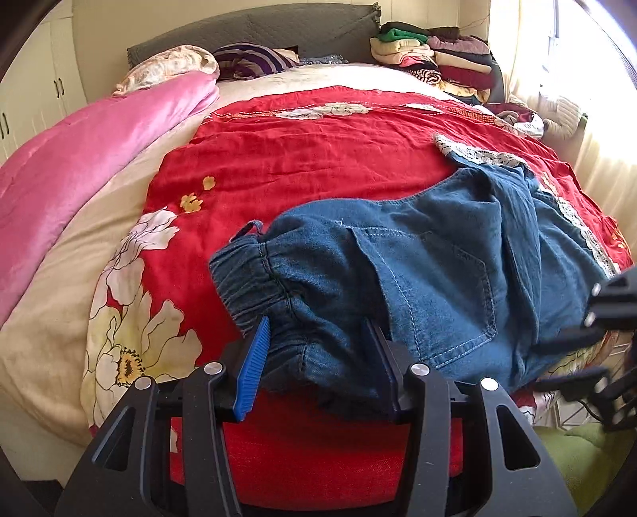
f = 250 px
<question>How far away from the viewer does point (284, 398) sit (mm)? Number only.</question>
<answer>130</answer>
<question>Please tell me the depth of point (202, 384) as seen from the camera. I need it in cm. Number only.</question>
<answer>6.6</answer>
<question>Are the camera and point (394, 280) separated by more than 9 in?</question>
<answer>no</answer>
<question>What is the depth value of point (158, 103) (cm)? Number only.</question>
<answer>45.7</answer>
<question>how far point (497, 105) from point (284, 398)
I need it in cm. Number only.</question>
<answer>205.4</answer>
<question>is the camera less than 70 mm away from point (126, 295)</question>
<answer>no</answer>
